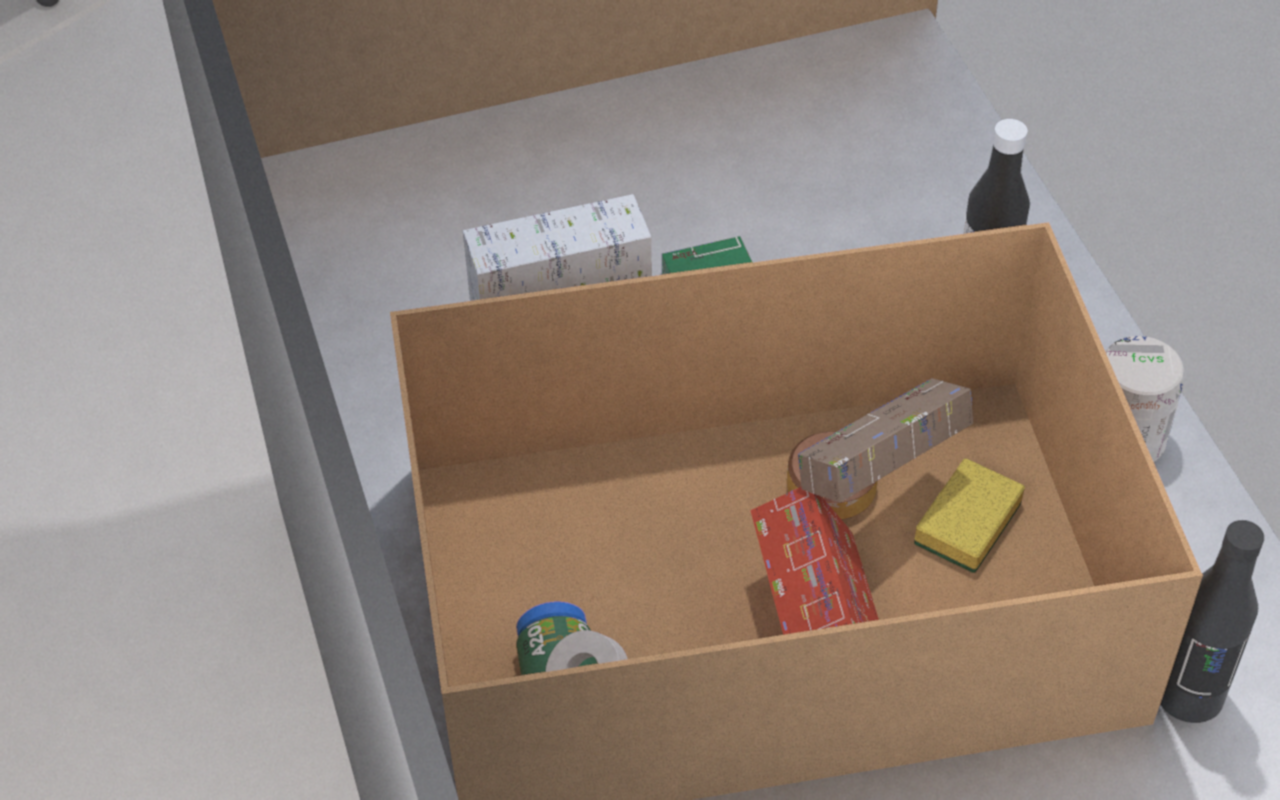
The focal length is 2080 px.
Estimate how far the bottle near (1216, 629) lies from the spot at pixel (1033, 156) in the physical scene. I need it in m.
~1.58m
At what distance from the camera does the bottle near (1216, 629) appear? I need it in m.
~1.70m
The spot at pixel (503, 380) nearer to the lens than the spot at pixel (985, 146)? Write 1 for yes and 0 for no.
1
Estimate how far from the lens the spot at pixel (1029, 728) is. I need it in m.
~1.77m
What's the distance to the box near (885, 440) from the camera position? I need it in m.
~1.82m
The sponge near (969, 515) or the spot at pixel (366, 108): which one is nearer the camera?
The sponge near (969, 515)
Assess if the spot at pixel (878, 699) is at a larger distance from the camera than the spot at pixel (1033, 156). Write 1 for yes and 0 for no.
0
